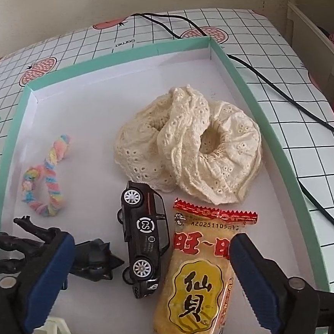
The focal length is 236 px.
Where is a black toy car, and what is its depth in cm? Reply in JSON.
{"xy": [146, 237], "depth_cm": 13.1}
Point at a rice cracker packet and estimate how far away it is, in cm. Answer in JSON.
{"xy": [196, 291], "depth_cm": 11.4}
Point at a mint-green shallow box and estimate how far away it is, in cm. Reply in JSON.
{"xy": [269, 132], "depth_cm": 15.9}
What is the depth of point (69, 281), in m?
0.153
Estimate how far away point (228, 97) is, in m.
0.216
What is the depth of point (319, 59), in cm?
28.0
